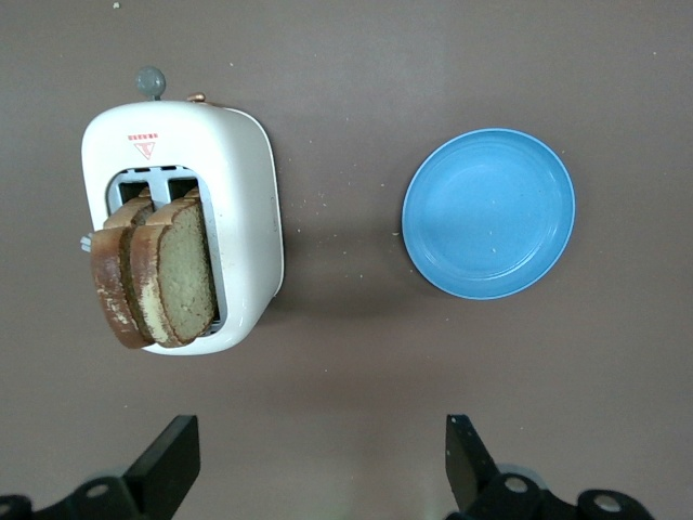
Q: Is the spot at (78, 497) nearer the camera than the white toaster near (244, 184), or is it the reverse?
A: The spot at (78, 497)
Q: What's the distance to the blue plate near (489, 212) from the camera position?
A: Around 49.8 cm
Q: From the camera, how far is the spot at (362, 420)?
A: Around 58.6 cm
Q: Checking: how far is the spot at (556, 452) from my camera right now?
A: Around 59.6 cm
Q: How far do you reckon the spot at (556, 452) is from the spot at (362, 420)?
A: Around 28.3 cm
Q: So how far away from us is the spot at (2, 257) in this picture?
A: Around 52.6 cm
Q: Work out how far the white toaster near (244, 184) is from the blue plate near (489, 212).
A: Around 29.2 cm
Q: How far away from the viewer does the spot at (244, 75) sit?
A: Around 46.4 cm
